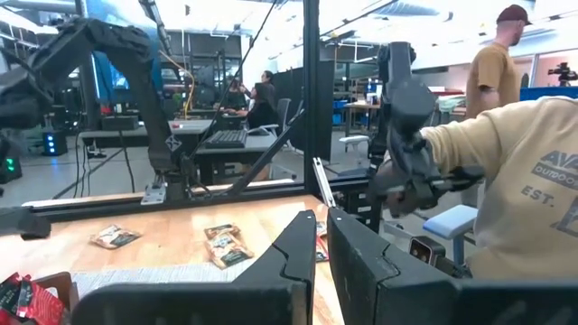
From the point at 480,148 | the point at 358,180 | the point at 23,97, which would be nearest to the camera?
the point at 23,97

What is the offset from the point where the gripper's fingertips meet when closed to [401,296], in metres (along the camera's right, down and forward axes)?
(0.008, 0.003, -0.061)

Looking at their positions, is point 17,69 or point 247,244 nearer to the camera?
point 17,69

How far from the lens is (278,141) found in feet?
2.605

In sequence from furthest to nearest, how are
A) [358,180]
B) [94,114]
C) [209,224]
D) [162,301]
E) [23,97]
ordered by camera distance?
[94,114]
[358,180]
[209,224]
[23,97]
[162,301]

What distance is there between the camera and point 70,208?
27.45 inches

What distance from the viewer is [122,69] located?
0.571m

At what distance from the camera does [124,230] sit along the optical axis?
601mm

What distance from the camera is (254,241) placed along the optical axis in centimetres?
56.2

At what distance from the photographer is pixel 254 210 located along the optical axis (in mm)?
720

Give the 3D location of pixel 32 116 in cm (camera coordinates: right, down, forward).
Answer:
(-34.1, -6.4, 38.1)

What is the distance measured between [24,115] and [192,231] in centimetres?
33.9

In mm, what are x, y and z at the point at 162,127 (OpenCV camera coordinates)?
(-293, -87, 662)

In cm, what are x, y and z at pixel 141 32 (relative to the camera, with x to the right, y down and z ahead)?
(-28.8, -25.6, 55.8)

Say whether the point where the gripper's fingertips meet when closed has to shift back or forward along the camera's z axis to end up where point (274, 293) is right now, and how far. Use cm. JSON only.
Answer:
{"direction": "back", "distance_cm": 7.5}

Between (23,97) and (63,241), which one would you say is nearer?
(23,97)

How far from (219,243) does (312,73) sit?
1.637 feet

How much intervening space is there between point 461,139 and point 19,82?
2.227ft

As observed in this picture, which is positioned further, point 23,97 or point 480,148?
point 480,148

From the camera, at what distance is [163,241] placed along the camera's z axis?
56.2 cm

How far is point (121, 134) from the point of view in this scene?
1.160 meters

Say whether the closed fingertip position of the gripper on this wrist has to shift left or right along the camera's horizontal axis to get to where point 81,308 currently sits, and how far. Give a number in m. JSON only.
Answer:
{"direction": "left", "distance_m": 0.035}

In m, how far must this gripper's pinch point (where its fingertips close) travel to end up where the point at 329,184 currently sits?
0.772

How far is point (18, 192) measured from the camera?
3.344m

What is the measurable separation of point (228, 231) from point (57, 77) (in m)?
0.380

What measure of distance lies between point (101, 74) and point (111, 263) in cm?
91.8

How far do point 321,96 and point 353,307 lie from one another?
768 mm
